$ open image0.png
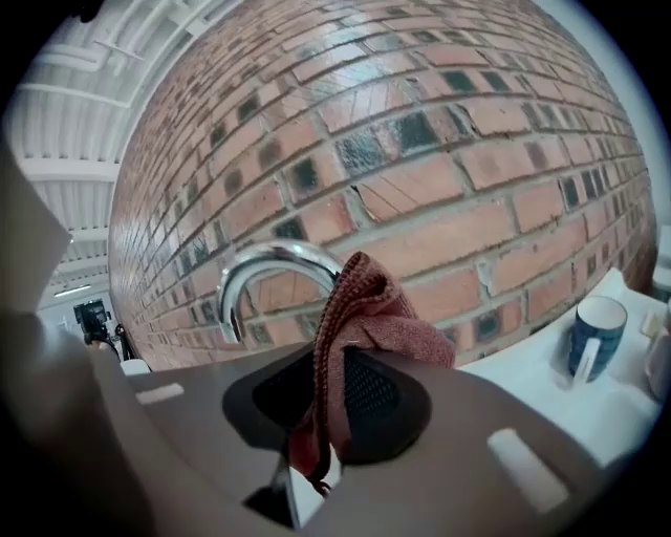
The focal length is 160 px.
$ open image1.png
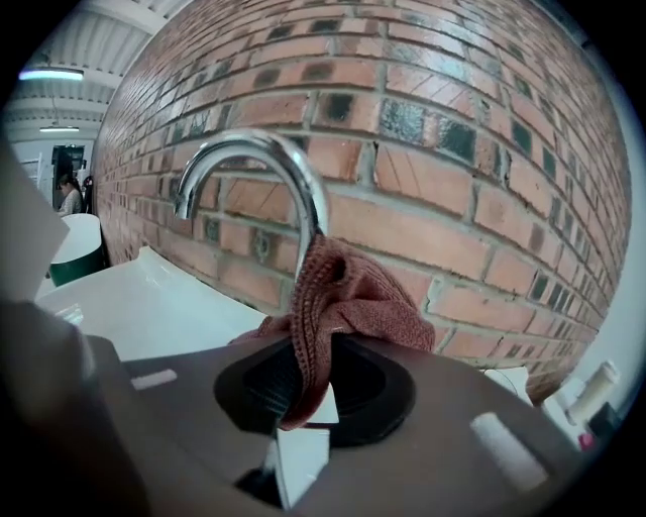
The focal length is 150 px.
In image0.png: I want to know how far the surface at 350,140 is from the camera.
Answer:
15.5 centimeters
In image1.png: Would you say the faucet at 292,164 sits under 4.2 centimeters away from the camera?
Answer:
No
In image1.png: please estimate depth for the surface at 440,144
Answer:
11.6 centimeters
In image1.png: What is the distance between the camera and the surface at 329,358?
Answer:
8.8 centimeters
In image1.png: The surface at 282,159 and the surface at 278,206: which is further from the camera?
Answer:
The surface at 278,206
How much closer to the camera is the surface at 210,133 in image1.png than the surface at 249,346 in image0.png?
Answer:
8.4 centimeters
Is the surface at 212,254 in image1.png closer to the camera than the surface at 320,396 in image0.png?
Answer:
No
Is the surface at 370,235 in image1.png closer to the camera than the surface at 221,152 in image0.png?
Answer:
Yes
